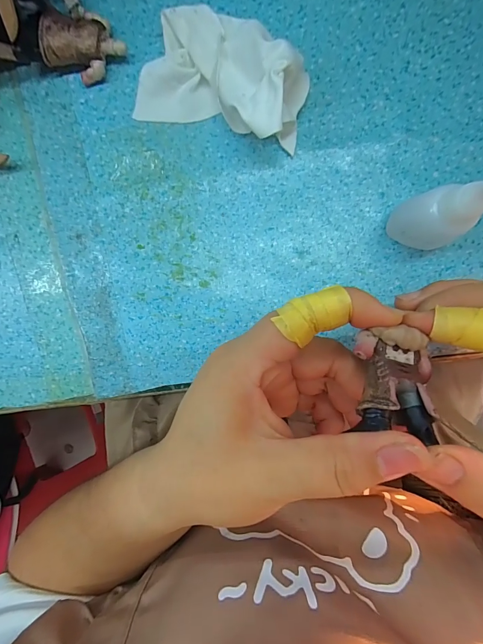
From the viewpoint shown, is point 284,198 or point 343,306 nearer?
point 343,306

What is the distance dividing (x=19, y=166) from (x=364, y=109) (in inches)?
8.84

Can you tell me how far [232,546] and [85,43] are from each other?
0.986 ft

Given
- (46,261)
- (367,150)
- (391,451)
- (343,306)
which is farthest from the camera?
(46,261)

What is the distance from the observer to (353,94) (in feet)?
0.656

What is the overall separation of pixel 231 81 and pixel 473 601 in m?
0.314

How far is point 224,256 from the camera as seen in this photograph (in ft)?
0.701

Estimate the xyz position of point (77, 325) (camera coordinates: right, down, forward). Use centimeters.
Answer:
(-11.4, 0.3, 22.4)

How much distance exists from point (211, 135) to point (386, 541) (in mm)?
274

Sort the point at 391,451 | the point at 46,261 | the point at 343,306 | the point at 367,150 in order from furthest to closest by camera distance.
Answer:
1. the point at 46,261
2. the point at 367,150
3. the point at 343,306
4. the point at 391,451

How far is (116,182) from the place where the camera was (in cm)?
21.6

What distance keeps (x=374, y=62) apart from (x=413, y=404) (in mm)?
200

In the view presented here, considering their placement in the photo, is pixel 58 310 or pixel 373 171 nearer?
pixel 373 171

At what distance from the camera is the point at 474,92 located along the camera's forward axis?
19.5cm

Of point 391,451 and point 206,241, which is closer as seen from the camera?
point 391,451

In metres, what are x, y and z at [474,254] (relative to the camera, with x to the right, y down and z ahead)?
(0.143, -0.041, 0.201)

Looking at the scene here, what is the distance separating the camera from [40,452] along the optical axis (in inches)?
40.98

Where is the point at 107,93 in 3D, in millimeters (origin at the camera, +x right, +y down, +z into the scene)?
(-85, -145, 212)

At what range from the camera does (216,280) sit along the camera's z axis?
21.5 cm

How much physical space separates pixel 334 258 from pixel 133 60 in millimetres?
177

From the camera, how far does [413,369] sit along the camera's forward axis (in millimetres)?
127

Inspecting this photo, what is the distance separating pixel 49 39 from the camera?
0.639 feet

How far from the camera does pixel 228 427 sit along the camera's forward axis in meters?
0.124
